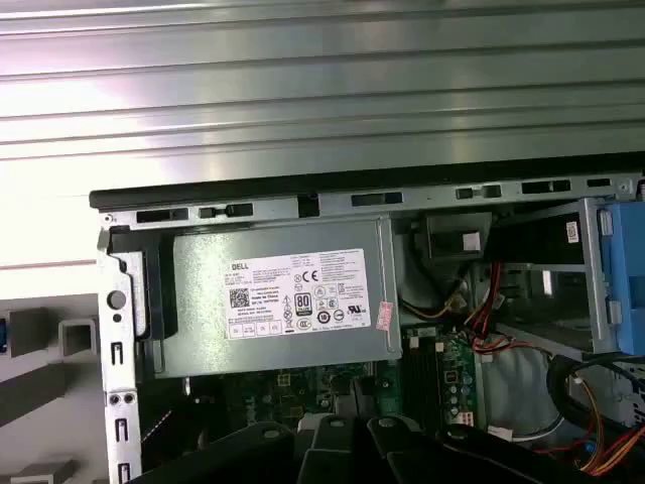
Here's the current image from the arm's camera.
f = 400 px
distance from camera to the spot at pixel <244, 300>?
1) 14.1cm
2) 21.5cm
2)
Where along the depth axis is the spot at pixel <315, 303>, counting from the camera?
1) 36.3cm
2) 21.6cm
2)
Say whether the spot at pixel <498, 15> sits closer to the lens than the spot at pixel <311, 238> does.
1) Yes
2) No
2)
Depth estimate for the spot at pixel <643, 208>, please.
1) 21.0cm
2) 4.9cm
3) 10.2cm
1)
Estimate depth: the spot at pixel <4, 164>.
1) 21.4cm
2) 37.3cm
2)
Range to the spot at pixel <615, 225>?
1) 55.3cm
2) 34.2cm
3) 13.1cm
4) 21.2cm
4)
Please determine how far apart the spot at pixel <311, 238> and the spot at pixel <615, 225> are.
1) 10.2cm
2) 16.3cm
2)
